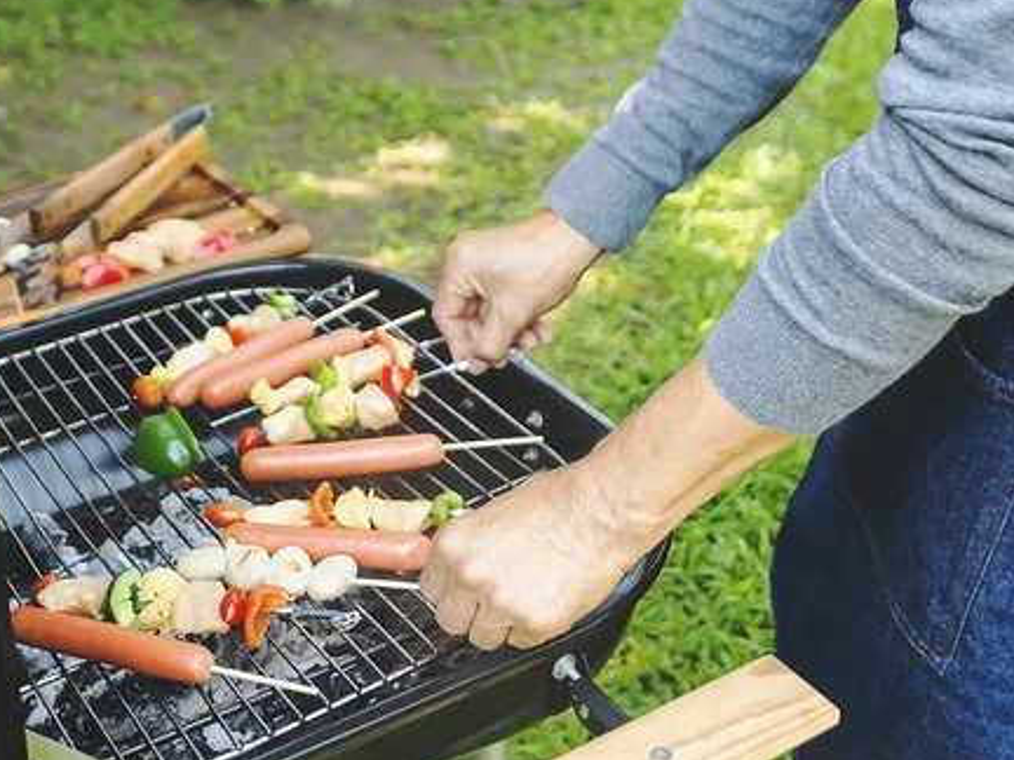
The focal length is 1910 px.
[request] Which sits closer to the camera, the wooden cutting board at pixel (184, 202) or the grilled sausage at pixel (339, 543), in this frame?
[reply] grilled sausage
[request] What distance is the food skewer at pixel (130, 650) from the camera at? Use cm.
[reply] 103.3
[request] Could you tell me the width of the food skewer at pixel (130, 650)? Use cm.
[reply] 2.1
[request] Give the true size of the grilled sausage at pixel (339, 543) along its longest axis. Use cm.
[reply] 11.9
[request] Distance between the grilled sausage at pixel (339, 543) and the wooden cutting board at pixel (184, 202) please
Use cm.
[reply] 79.2
